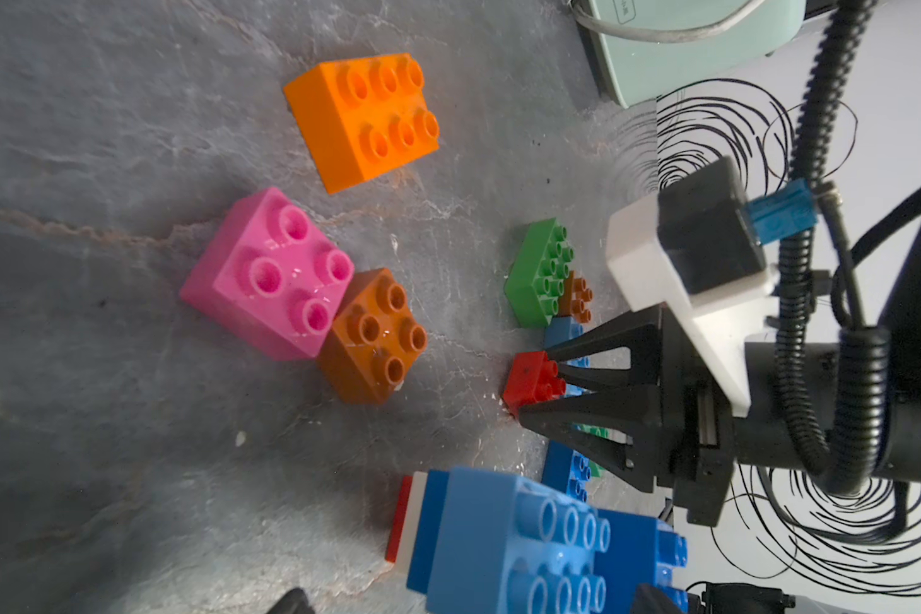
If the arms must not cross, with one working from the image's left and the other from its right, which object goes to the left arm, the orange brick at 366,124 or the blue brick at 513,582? the orange brick
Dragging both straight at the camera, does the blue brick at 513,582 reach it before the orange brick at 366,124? yes
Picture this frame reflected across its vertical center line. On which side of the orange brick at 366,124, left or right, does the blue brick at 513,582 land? left
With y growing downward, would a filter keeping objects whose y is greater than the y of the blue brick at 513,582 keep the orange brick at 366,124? no
